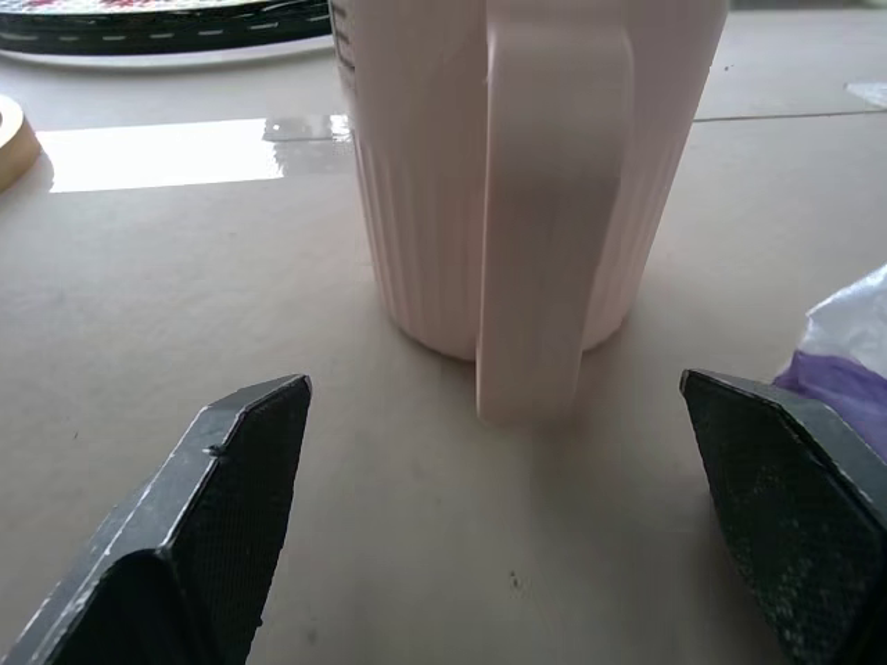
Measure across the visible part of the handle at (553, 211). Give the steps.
Actual size ≈ 1.7 cm
Endpoints: (486, 209), (610, 213)
Size in pixels = sqrt((610 - 486)^2 + (213 - 209)^2) = 124 px
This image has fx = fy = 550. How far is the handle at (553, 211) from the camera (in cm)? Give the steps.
Distance = focal length * actual size / size in pixels = 550 * 1.7 / 124 = 7.5 cm
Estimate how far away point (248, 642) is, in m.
0.073
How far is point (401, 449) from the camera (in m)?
0.119
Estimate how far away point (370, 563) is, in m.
0.101
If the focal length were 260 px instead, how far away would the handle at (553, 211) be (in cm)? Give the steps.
Distance = focal length * actual size / size in pixels = 260 * 1.7 / 124 = 3.6 cm
